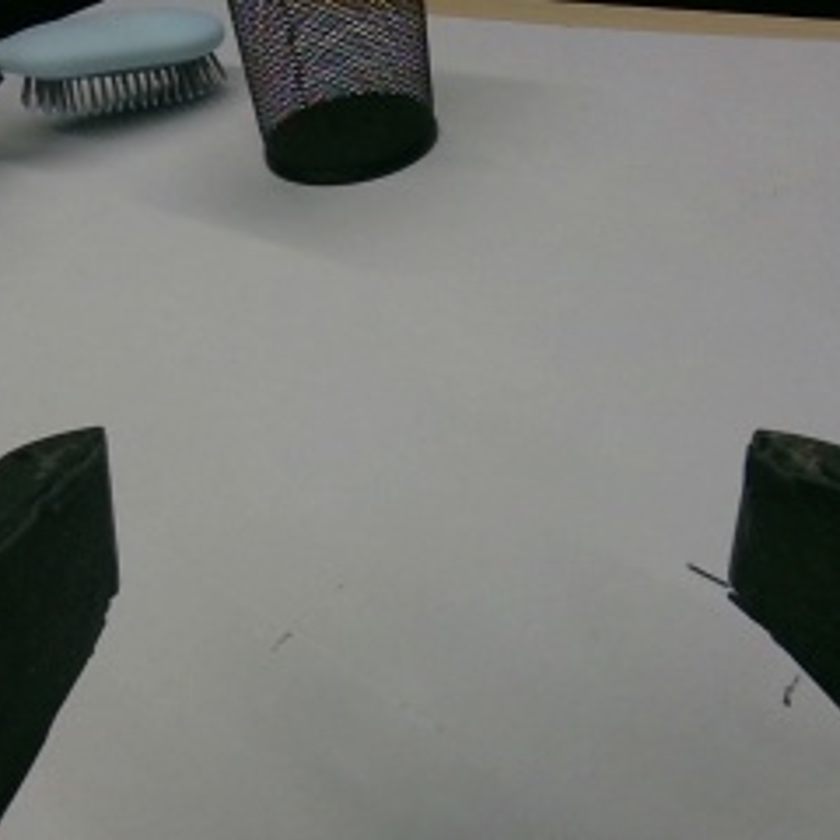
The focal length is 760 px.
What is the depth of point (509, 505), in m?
0.198
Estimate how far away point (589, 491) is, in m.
0.197
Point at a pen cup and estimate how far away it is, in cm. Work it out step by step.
Location: (334, 54)
Edges: (252, 96), (430, 78)
Apparent span = sqrt((430 - 252)^2 + (96 - 78)^2) = 179 px
True span ≈ 7.7 cm
Distance from the camera = focal length * true span / apparent span = 760 * 7.7 / 179 = 32.7 cm
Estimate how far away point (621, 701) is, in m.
0.157
